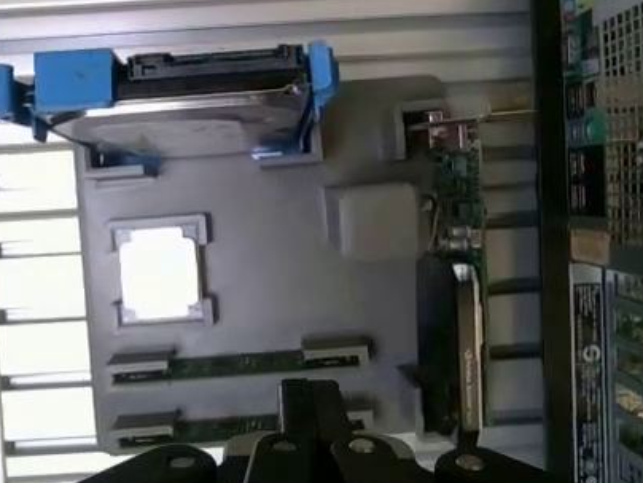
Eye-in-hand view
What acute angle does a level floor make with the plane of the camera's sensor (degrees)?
6
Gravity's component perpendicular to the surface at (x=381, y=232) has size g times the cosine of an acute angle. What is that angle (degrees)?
5
